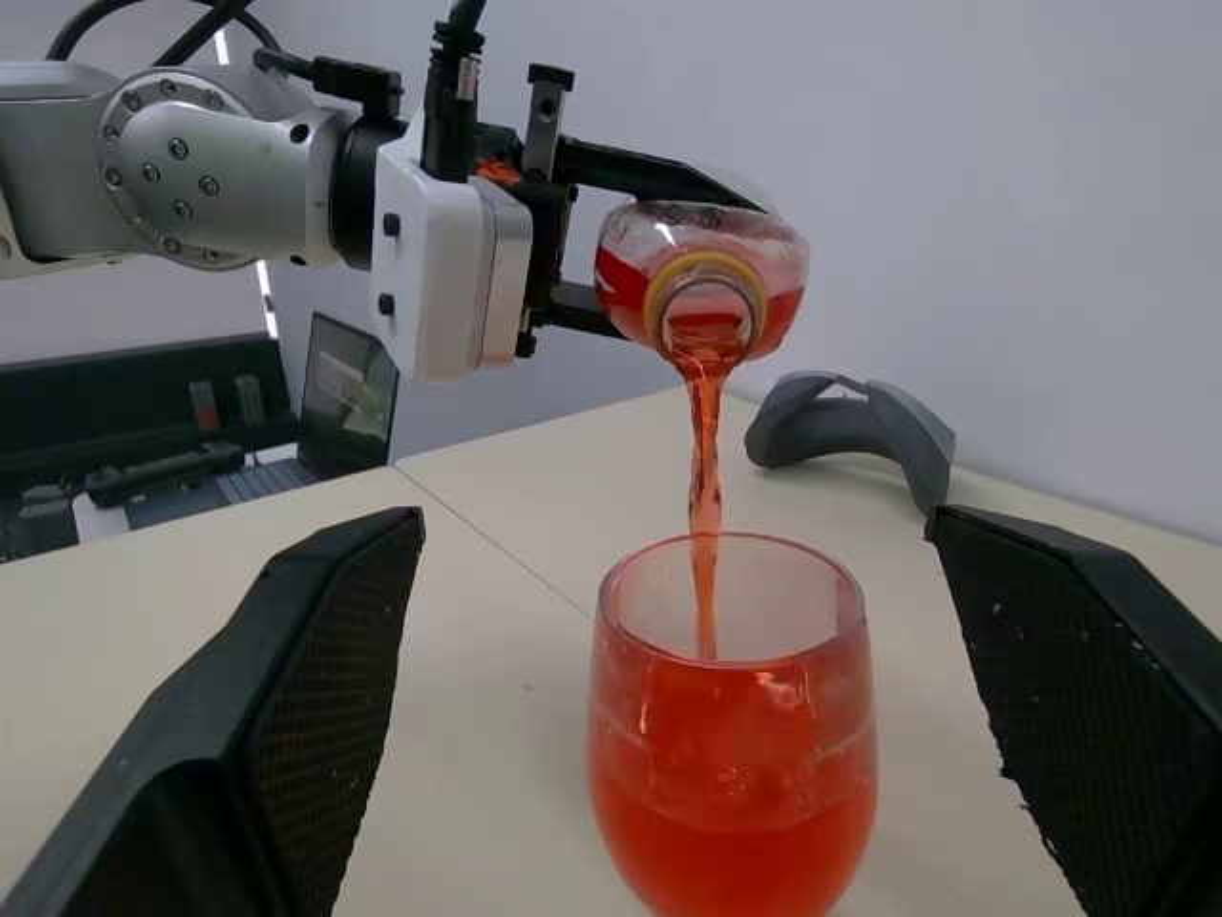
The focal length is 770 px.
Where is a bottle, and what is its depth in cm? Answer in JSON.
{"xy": [701, 281], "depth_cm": 21.1}
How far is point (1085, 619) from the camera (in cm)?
7.0
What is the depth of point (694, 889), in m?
0.17
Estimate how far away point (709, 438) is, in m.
0.21
